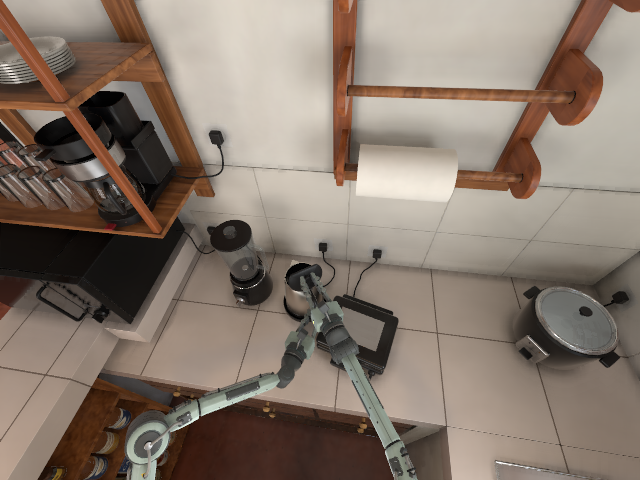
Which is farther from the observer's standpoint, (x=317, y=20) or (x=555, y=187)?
(x=555, y=187)

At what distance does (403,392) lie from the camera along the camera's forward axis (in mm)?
978

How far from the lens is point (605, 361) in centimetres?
87.5

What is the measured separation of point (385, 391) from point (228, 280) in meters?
0.764

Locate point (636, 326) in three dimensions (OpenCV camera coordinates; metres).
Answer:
(1.083, 0.296, 0.999)

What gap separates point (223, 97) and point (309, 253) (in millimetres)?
721

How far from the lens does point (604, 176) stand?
0.824m

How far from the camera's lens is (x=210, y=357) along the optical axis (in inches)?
42.30

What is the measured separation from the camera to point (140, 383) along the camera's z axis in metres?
1.509

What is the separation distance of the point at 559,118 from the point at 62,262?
1289mm

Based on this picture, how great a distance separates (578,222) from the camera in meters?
0.956

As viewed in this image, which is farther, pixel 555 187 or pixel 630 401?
pixel 630 401

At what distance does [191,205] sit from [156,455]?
839 millimetres

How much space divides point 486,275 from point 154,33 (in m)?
1.397

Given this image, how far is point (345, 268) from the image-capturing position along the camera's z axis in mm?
1295

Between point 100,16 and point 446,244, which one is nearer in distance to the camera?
point 100,16

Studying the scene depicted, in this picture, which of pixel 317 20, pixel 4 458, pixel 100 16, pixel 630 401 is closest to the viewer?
pixel 317 20

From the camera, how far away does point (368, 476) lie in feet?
5.064

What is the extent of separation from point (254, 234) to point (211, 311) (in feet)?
1.188

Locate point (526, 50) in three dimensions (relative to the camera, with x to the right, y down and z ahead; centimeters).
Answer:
(44.3, -40.6, 62.6)

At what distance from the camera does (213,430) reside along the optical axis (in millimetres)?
1700

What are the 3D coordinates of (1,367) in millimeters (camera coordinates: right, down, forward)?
(-1015, 406, 930)

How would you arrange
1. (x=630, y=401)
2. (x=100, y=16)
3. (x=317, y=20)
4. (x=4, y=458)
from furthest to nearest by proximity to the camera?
1. (x=630, y=401)
2. (x=4, y=458)
3. (x=100, y=16)
4. (x=317, y=20)
